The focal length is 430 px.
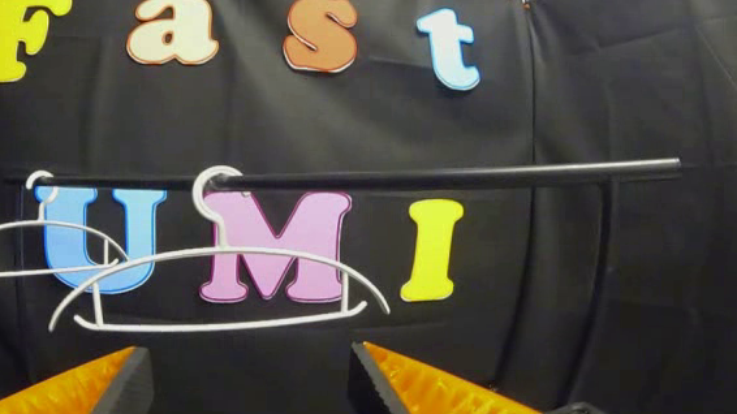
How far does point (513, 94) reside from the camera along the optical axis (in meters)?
1.33

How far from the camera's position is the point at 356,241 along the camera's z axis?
101.5 cm

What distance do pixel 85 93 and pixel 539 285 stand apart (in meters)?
1.37

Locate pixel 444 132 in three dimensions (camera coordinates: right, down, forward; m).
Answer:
(0.230, -0.238, 1.193)

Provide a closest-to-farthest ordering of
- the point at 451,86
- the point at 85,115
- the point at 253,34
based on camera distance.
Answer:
the point at 85,115
the point at 253,34
the point at 451,86

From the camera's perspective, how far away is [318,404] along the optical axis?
3.137 feet

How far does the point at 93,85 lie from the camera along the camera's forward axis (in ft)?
2.67

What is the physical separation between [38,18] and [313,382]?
4.346 ft

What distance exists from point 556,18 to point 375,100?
937 mm

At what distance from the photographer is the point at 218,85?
0.94 meters

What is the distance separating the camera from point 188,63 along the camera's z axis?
0.92m

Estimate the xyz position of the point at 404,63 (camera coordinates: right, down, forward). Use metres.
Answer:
(0.124, -0.472, 1.173)

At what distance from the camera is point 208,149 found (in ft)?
3.03

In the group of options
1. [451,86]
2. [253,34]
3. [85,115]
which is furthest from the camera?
[451,86]

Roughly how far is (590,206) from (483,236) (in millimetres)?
345

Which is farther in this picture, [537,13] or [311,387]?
[537,13]

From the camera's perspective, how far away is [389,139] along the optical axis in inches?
44.08

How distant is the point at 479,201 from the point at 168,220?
81.8 cm

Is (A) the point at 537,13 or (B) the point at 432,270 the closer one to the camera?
(B) the point at 432,270

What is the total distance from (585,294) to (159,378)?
1.14 metres

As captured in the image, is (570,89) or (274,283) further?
(570,89)

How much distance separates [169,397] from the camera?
82.4cm

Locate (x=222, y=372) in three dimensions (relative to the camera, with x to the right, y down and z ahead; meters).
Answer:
(-0.313, 0.455, 0.874)
